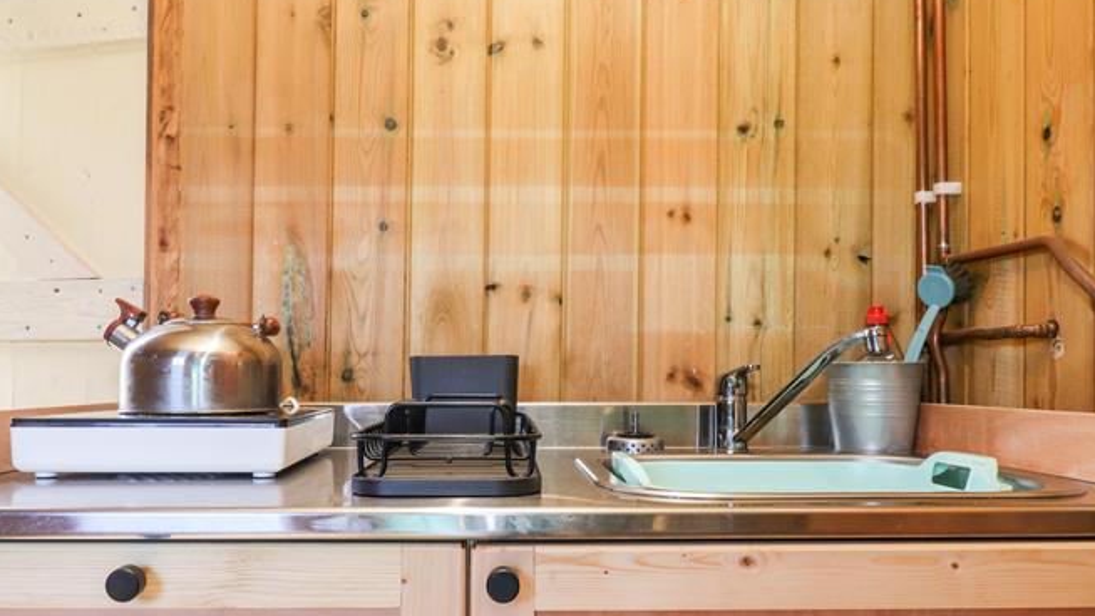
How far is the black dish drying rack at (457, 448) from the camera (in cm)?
93.1
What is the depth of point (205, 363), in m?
0.962
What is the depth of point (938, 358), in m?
1.296
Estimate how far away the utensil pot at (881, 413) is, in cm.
118.3
